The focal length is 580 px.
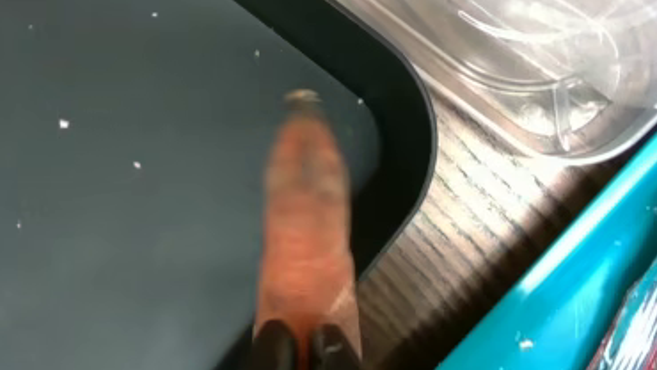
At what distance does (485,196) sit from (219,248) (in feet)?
0.247

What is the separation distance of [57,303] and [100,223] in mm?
27

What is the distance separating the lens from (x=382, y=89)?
0.491 ft

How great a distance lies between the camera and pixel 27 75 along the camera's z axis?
6.44 inches

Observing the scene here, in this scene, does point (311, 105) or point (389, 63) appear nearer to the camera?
point (389, 63)

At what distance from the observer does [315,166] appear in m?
0.159

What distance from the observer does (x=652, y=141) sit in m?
0.148

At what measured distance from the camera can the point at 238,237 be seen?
16.3 centimetres

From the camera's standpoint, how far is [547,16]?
0.152 metres

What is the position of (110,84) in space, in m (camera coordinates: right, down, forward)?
(-0.063, -0.029, 0.162)

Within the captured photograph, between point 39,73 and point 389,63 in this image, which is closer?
point 389,63

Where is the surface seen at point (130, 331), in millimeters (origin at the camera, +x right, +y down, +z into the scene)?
(-57, 42, 167)

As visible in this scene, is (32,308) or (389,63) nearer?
(389,63)

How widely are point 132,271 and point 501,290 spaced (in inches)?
4.08

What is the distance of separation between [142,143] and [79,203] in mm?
26

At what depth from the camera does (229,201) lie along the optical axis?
0.162m

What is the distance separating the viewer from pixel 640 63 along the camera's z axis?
0.151 meters

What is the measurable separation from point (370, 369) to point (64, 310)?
90 millimetres

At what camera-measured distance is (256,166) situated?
0.529ft

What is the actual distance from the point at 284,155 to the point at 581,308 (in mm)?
90

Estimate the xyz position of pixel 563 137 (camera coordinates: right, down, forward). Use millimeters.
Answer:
(63, -13, 156)
